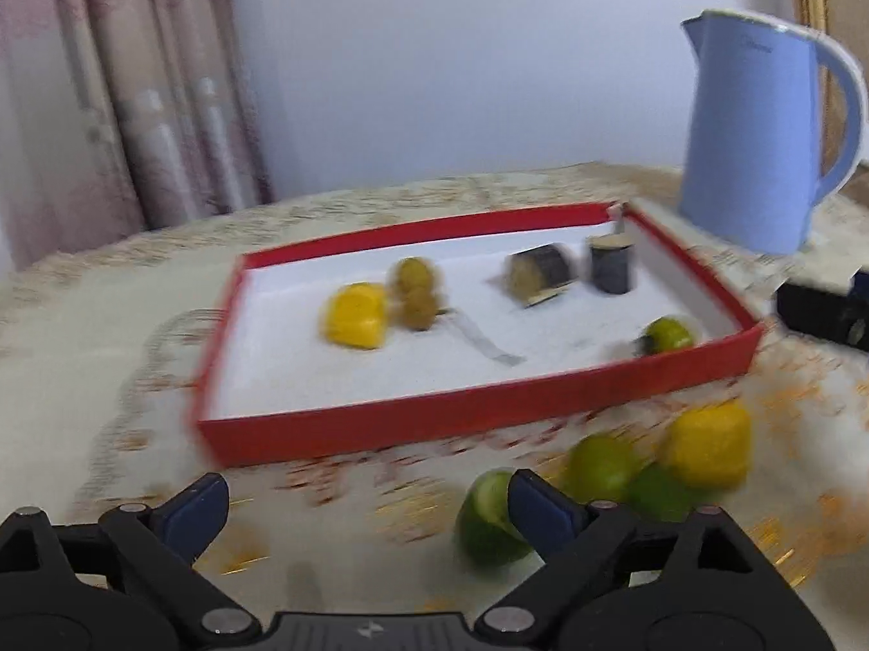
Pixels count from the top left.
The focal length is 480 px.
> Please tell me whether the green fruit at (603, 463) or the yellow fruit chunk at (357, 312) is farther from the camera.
The more distant is the yellow fruit chunk.
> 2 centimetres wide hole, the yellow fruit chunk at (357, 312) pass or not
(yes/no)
No.
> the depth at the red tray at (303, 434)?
8.5 inches from the camera.
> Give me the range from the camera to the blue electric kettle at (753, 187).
About 12.4 inches from the camera.
